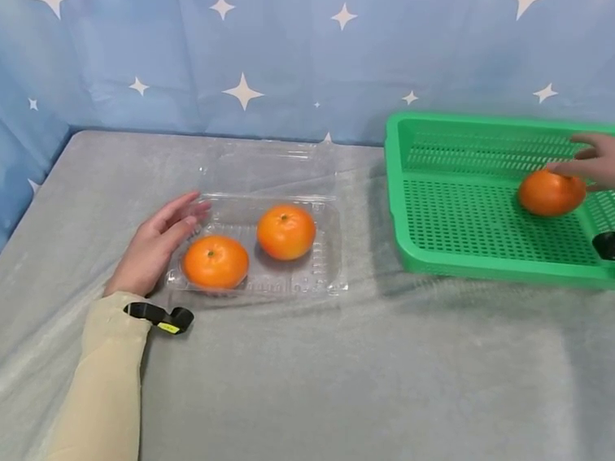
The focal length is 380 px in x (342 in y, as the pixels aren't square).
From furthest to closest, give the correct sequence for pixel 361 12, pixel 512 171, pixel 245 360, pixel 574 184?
1. pixel 512 171
2. pixel 574 184
3. pixel 361 12
4. pixel 245 360

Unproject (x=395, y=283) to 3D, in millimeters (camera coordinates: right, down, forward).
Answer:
(112, 76, 506)

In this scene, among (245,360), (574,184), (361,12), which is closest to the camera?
(245,360)

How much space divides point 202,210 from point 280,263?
13.1 centimetres

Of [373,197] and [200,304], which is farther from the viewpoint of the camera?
[373,197]

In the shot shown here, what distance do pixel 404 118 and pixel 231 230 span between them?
296 millimetres

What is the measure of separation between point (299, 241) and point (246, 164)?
0.210 metres

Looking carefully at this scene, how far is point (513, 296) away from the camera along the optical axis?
0.513 metres

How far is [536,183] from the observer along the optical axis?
553mm

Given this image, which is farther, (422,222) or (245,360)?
(422,222)

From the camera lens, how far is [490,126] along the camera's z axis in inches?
25.20

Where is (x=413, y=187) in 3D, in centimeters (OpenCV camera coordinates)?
(16.0, -7.3, 60.3)

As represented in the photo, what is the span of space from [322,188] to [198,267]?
0.246m

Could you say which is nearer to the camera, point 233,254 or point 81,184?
point 233,254

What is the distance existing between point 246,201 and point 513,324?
1.242 feet

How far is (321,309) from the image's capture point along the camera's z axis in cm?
47.7

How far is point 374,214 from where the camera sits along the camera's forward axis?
57.3cm

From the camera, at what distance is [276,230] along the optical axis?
1.536 ft

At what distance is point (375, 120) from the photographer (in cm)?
62.5

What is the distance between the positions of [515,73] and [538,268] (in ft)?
1.048

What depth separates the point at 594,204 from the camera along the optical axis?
0.582 m

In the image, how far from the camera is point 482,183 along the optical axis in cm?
61.3

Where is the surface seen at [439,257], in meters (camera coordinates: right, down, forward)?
(0.145, 0.033, 0.440)
